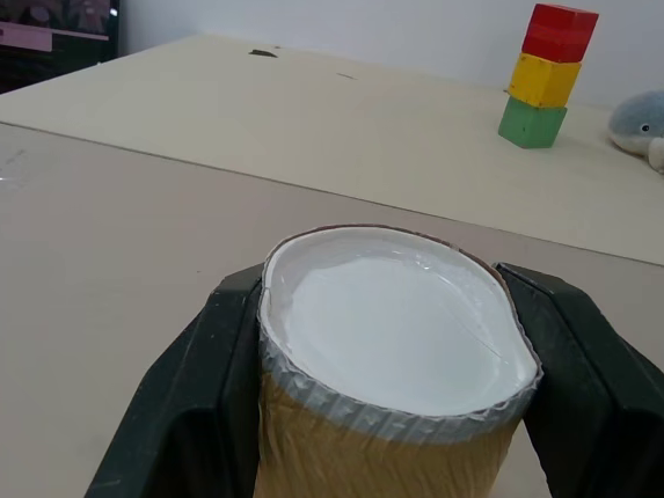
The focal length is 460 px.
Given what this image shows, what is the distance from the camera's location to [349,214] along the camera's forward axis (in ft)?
0.92

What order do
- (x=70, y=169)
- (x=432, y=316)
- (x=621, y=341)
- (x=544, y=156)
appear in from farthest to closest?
1. (x=544, y=156)
2. (x=70, y=169)
3. (x=432, y=316)
4. (x=621, y=341)

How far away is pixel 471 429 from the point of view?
6.6 centimetres

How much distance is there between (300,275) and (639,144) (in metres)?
0.47

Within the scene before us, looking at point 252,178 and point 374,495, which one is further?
point 252,178

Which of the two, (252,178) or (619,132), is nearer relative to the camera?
(252,178)

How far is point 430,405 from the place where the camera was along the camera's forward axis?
0.07 m

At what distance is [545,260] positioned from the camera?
261 millimetres

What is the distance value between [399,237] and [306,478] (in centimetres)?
5.5

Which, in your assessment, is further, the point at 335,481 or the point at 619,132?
the point at 619,132

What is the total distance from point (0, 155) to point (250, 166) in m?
0.16

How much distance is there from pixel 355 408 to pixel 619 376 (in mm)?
37

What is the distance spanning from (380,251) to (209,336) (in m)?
0.05

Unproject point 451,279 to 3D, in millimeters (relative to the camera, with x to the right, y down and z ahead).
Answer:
(26, 7, 98)

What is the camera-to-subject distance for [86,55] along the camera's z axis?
0.68m

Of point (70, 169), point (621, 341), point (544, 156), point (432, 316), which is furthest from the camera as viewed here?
point (544, 156)

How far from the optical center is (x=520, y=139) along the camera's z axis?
0.42m

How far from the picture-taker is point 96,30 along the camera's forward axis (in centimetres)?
66.4

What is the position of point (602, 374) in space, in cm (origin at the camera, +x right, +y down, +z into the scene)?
(3.7, 1.7, 6.1)

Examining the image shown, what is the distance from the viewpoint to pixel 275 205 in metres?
0.28

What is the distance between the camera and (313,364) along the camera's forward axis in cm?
7.1

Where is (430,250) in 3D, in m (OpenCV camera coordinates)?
(0.022, 0.000, 0.104)

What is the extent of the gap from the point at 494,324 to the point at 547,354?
12mm
